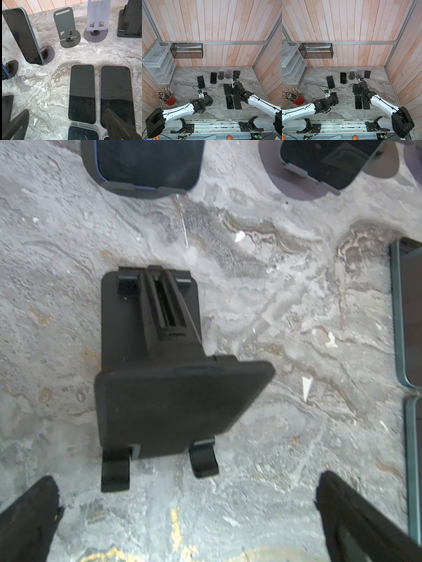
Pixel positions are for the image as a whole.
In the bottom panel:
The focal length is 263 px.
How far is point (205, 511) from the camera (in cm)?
17.2
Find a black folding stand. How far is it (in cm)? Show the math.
Position in the image: (164, 379)
Opposite edges: (94, 381), (273, 367)
Size in pixels = √((273 - 94)² + (381 - 367)²) = 180 px
Real size ≈ 6.2 cm
Distance from the camera = focal length × real size / size in pixels = 263 × 6.2 / 180 = 9.1 cm
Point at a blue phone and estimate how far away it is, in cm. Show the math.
Position in the image: (150, 140)
Opposite edges: (95, 144), (204, 144)
Size in pixels = 204 - 95 = 109 px
Real size ≈ 6.8 cm
Distance from the camera = focal length × real size / size in pixels = 263 × 6.8 / 109 = 16.4 cm
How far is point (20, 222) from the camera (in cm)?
17.7
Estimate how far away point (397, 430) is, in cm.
22.7
